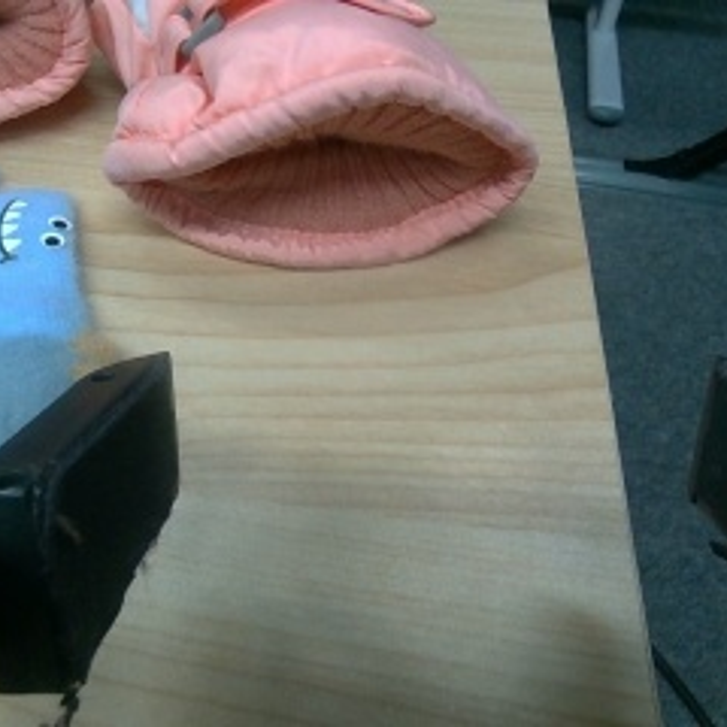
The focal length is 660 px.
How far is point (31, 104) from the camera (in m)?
0.188
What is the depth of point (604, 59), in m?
1.449
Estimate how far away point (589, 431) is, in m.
0.139
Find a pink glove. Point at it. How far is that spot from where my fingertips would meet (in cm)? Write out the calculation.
Where the fingertips would meet: at (420, 401), depth ≈ 11.2 cm
Pink glove: at (328, 89), depth ≈ 13.2 cm
Forward = object depth - fingertip depth = 13.2 - 11.2 = 2.0 cm
Right of the fingertips ≈ -1.7 cm
Down from the fingertips ≈ -6.2 cm
Distance = sqrt(forward^2 + right^2 + down^2) = sqrt(2.0^2 + (-1.7)^2 + (-6.2)^2) = 6.7 cm
